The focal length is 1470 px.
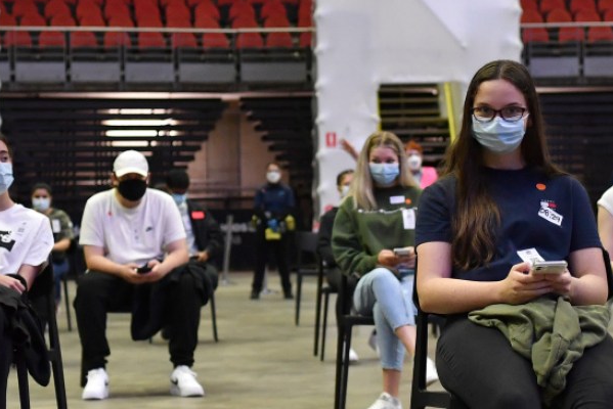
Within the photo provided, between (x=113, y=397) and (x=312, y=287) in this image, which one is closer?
(x=113, y=397)

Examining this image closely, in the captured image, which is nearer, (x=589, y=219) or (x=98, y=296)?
(x=589, y=219)

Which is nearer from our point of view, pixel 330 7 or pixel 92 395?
pixel 92 395

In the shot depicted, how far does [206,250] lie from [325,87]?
4657 mm

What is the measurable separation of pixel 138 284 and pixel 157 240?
0.22 meters

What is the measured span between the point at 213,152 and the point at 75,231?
18.7ft

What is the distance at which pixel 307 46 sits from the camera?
17739 millimetres

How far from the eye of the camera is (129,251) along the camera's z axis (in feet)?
22.2

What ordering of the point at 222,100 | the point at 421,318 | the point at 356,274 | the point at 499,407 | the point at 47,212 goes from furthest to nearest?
the point at 222,100 → the point at 47,212 → the point at 356,274 → the point at 421,318 → the point at 499,407

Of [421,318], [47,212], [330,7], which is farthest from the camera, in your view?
[330,7]

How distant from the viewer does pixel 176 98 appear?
17941mm

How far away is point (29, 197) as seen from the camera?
17569 millimetres

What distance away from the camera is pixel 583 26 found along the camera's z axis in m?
17.2

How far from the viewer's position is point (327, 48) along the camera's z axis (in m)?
13.9

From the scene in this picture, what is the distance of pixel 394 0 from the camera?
1392cm

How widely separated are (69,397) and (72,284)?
9044 millimetres

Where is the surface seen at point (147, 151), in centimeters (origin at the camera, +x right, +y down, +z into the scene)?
(-192, -64, 1783)

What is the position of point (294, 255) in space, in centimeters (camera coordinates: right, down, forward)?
(-13, 54, 1569)

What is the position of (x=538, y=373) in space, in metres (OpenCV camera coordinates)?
(0.50, 0.36, 3.15)

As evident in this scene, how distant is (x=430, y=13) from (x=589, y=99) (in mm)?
4741

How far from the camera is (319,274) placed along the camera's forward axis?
8.23m

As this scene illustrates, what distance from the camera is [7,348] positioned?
14.8 feet

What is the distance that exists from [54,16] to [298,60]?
307cm
